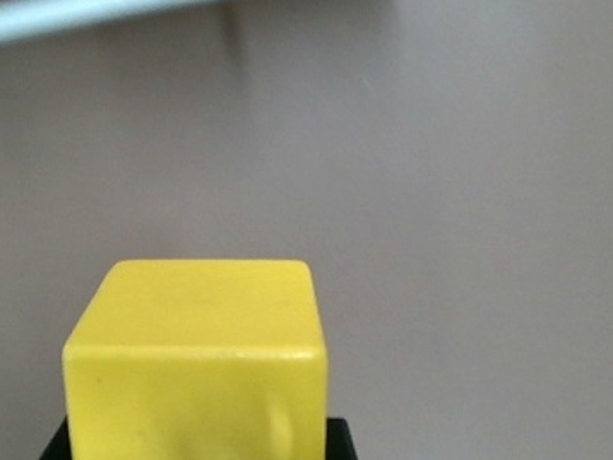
Prompt: How far into the scene is the point at (345,135), counting from the camera (centimeters)? Return JSON.
Response: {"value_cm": 39.0}

Prompt: In this picture, how far from the camera is the point at (565,105) (centimeters)? Return JSON.
Response: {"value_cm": 40.1}

Prompt: Find the distance between the point at (547,392) and the camera. (Unit: centimeters) Return JSON.
Response: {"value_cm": 42.1}

Prompt: What is the true 3D distance from the point at (565,105) to the point at (38,383) (centimeters)? Return JSON.
Response: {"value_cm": 35.6}

Prompt: Range to the point at (38,383) (centimeters)? Return JSON.
Response: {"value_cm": 38.9}

Prompt: What's the range from the camera to the point at (456,277) (centimeters)? Return JSON.
Response: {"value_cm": 40.7}

